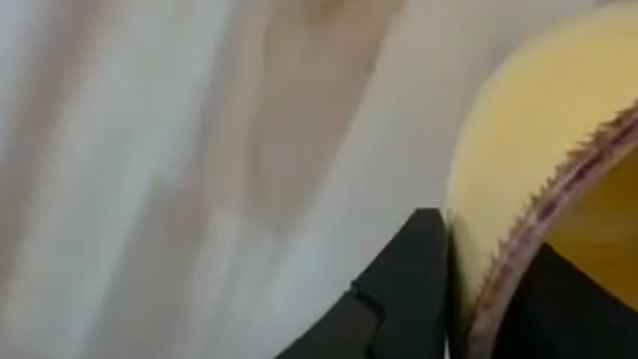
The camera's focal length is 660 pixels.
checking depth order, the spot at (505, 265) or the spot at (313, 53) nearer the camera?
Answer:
The spot at (505, 265)
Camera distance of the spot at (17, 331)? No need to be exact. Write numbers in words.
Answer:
Nine inches
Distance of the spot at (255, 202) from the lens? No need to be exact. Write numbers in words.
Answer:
Eight inches
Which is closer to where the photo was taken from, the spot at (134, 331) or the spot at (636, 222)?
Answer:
The spot at (636, 222)
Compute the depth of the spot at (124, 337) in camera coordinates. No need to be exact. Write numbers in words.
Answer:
Nine inches
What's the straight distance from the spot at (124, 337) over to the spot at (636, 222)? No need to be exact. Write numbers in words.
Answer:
Six inches
